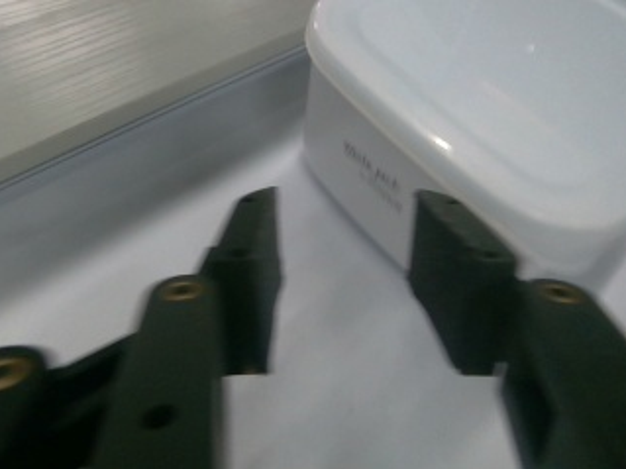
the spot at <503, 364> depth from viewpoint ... 81 mm
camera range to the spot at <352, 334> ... 144 mm
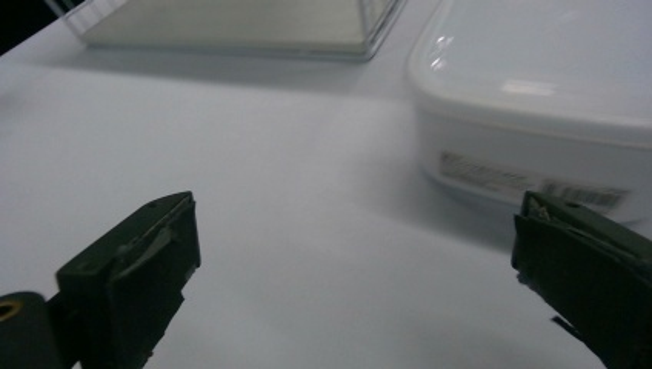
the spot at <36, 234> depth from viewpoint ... 233 mm
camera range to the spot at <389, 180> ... 189 mm
